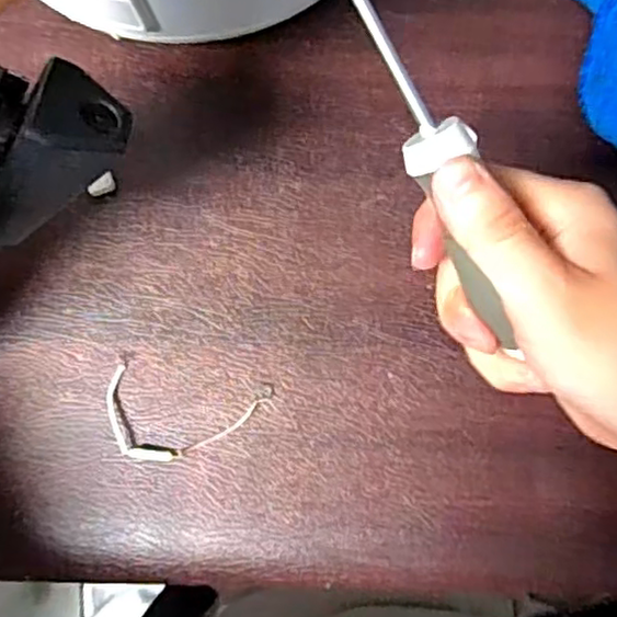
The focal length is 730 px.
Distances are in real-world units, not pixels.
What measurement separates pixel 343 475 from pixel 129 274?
0.136 metres

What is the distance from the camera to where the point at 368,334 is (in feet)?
1.124

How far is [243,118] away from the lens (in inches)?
13.95

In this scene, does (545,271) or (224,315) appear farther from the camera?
(224,315)

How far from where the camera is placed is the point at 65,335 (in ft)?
1.151

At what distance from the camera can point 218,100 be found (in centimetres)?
35.6

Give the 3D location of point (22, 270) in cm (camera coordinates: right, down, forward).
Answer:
(-13.3, -1.9, 35.3)

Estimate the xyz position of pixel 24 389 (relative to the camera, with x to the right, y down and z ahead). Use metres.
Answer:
(-0.128, 0.036, 0.348)

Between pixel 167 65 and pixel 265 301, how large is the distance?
0.423 feet

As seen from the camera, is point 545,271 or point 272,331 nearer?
point 545,271

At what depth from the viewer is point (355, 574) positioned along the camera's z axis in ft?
1.096

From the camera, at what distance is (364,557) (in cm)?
33.3

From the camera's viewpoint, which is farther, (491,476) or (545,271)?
(491,476)

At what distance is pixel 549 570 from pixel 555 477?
0.041 m

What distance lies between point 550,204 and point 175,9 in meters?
0.178

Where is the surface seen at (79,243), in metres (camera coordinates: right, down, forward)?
(-0.107, -0.032, 0.353)

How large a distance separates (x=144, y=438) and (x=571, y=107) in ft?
0.850

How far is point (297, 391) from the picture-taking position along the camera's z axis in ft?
1.119

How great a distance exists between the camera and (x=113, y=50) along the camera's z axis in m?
0.360

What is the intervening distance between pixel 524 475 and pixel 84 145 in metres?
0.236

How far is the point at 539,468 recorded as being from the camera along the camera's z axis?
0.332 m
